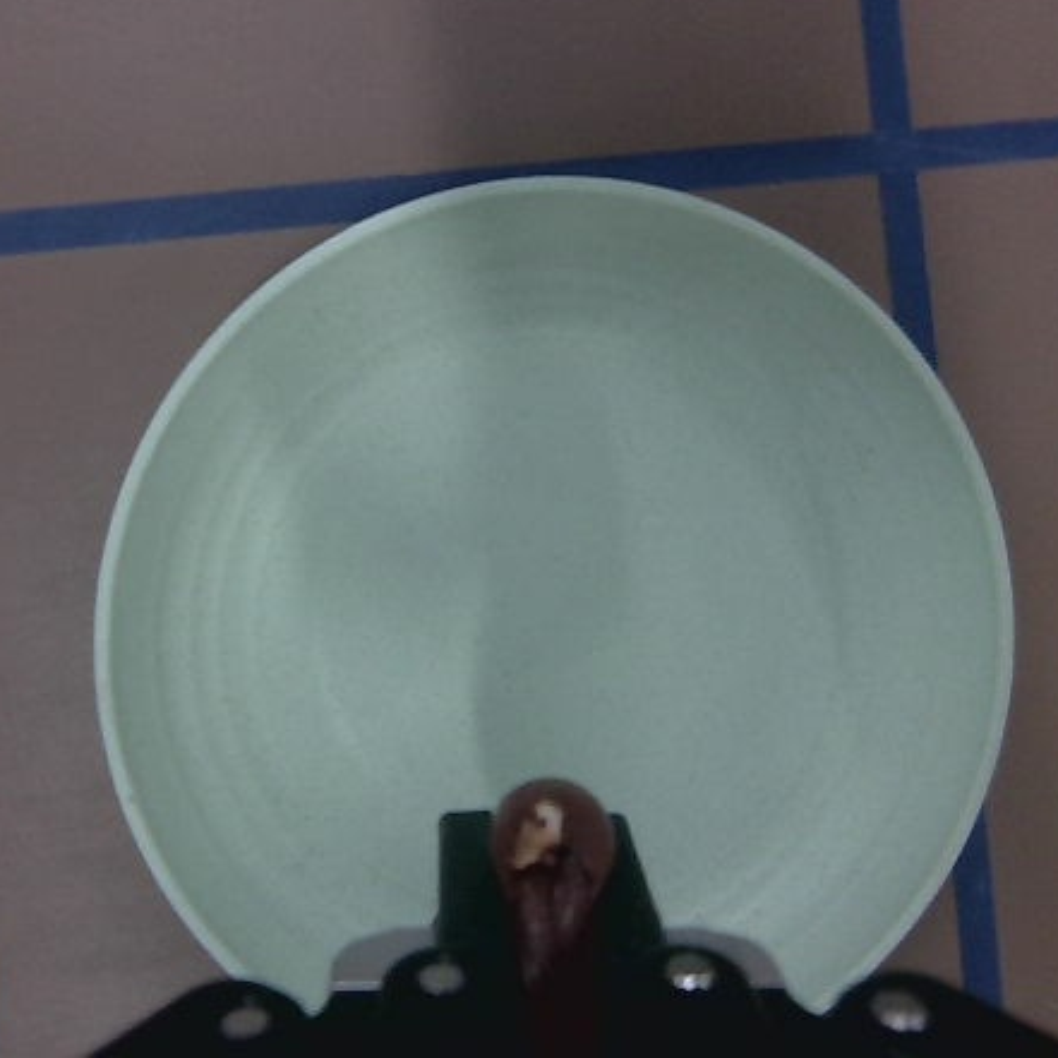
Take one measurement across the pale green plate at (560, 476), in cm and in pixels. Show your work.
Real span ≈ 20.5 cm
Edges: (99, 592), (1008, 592)
Span in pixels = 1008 − 99 = 909 px
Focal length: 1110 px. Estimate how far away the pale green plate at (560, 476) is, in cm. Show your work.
Depth = focal length × real span ÷ span in pixels = 1110 × 20.5 ÷ 909 = 25.0 cm
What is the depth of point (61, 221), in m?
0.275
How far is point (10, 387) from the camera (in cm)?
27.5
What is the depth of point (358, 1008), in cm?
11.4
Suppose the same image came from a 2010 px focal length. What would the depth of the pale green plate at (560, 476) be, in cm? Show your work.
Depth = focal length × real span ÷ span in pixels = 2010 × 20.5 ÷ 909 = 45.3 cm
